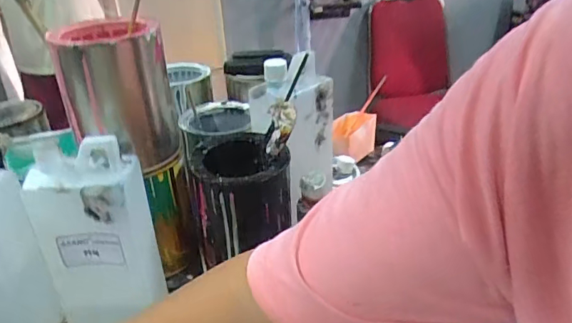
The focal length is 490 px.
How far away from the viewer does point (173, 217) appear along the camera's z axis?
0.57m

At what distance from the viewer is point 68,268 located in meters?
0.46

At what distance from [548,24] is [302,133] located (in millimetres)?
395

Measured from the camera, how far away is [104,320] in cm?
49.4

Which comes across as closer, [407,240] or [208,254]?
[407,240]

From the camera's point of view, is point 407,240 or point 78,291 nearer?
point 407,240

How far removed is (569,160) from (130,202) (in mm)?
356

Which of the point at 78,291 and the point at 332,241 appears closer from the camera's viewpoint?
the point at 332,241

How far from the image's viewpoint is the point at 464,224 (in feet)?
0.79

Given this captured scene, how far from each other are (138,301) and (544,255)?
387 millimetres

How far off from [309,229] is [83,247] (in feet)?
0.85

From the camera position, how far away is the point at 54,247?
44.8 cm

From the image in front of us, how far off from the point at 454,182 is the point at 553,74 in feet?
0.21

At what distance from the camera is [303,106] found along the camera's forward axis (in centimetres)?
58.6

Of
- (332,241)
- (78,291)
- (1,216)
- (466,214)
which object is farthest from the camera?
(78,291)

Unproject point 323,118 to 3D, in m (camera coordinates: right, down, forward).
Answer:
(0.047, -0.055, 0.619)

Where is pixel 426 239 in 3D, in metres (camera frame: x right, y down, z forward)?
(0.072, 0.040, 0.250)

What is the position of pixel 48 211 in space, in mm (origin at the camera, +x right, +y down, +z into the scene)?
(-211, 44, 427)

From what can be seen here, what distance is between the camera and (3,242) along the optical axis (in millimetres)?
435

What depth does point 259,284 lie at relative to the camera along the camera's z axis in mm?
289

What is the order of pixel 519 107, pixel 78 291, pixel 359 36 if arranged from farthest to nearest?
pixel 359 36 > pixel 78 291 > pixel 519 107

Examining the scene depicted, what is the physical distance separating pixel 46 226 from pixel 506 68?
0.40 metres

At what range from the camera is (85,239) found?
44.6 cm
